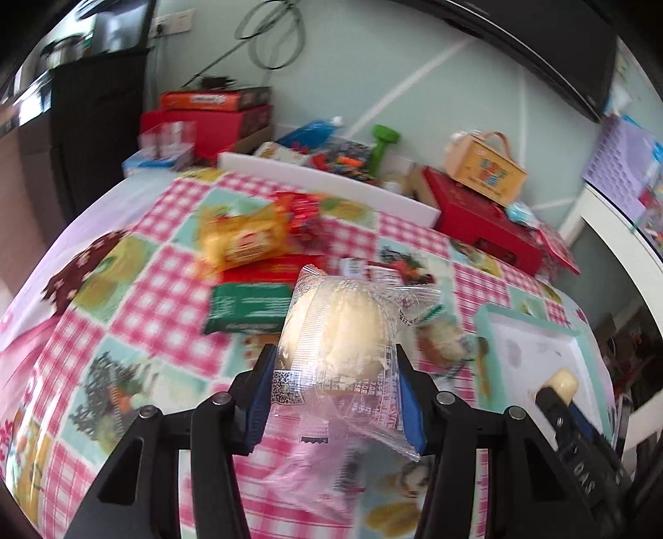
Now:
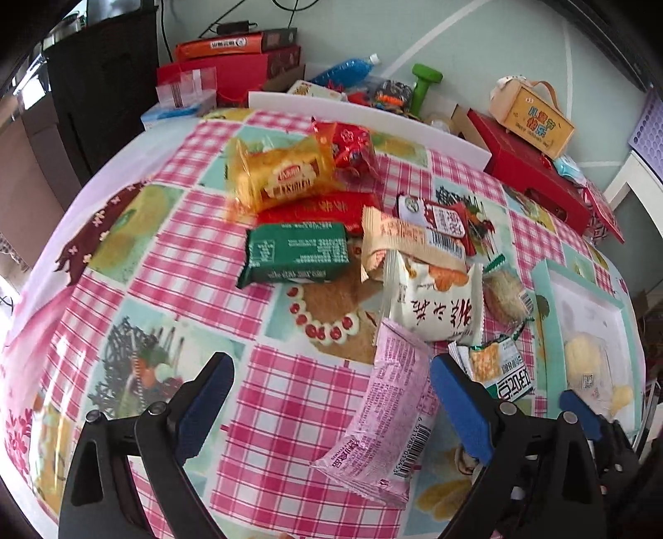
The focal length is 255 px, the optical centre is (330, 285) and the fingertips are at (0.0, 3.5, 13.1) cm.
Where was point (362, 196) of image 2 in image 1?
[311, 258]
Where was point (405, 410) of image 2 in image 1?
[337, 435]
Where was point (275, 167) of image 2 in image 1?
[237, 233]
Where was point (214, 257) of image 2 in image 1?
[184, 307]
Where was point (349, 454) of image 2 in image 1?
[293, 471]
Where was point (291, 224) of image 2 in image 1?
[247, 283]
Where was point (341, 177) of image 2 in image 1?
[293, 241]
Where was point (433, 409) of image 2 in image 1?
[365, 434]
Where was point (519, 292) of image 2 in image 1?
[455, 337]
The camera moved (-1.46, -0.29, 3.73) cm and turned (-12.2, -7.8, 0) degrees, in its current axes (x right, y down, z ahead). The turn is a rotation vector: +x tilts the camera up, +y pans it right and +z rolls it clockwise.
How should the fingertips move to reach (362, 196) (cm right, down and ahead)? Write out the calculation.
In image 1: (311, 258)
Lens distortion: too large to triangulate
Depth ~ 23.3 cm
Right of the camera ~ 3.1 cm
Down from the camera ~ -8.5 cm
From the fingertips = (right, down, depth) - fingertips = (3.1, -8.5, 23.3) - (0.0, 3.5, 13.1) = (3.1, -12.0, 10.2) cm
Between the fingers? no
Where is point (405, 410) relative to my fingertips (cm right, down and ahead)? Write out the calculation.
In image 1: (337, 435)
Lens distortion: too large to triangulate
Depth ~ 11.8 cm
Right of the camera ~ 3.9 cm
Down from the camera ~ 6.5 cm
From the fingertips = (right, down, depth) - fingertips = (3.9, 6.5, 11.8) - (0.0, 3.5, 13.1) = (3.9, 3.0, -1.3) cm
Between the fingers? no
